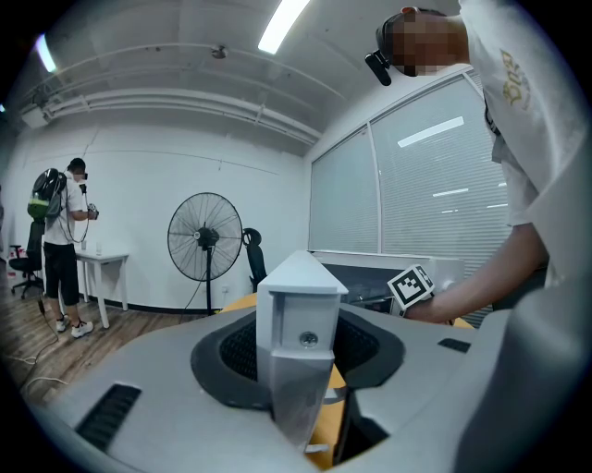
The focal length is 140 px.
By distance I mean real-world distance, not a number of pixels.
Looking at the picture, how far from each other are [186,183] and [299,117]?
216.8 cm

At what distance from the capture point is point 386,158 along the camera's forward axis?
105.0 cm

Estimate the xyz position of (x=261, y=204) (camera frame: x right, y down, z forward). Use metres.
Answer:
(-0.502, -0.438, 1.917)

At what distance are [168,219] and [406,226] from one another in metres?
2.461

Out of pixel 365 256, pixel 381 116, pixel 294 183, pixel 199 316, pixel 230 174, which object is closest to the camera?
pixel 365 256

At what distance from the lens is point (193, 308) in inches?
56.32

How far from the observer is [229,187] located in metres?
1.746

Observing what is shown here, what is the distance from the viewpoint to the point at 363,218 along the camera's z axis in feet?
4.078

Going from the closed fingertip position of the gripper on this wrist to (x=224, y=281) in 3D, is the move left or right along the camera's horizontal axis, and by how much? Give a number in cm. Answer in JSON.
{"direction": "left", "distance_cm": 93.8}

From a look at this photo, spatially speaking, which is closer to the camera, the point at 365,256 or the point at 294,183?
the point at 365,256

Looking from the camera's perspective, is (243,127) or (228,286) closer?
(228,286)

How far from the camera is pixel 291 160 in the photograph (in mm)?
2220

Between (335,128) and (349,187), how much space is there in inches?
39.91

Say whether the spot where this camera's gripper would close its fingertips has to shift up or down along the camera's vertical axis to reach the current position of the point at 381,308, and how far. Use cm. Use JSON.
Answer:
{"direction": "down", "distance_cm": 10.6}

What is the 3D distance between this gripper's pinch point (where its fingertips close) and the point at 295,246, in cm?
195.9

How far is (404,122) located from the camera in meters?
0.849

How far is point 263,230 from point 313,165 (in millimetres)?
1278

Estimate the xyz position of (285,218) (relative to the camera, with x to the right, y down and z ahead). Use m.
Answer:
(-0.170, -0.253, 2.047)

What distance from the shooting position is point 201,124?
1.552 m

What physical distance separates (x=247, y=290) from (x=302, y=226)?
120.3 centimetres

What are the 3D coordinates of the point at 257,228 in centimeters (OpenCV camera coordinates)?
(-53.4, -9.4, 186.0)

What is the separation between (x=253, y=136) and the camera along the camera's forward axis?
194.5 cm

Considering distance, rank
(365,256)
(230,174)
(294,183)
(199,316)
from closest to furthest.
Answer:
1. (365,256)
2. (199,316)
3. (230,174)
4. (294,183)

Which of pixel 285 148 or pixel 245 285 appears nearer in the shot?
pixel 245 285

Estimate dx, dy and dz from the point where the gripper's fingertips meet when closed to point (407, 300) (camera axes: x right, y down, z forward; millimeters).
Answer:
(205, 73, 104)

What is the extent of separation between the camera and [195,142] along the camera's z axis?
5.028ft

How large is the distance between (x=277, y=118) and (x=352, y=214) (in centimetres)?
164.6
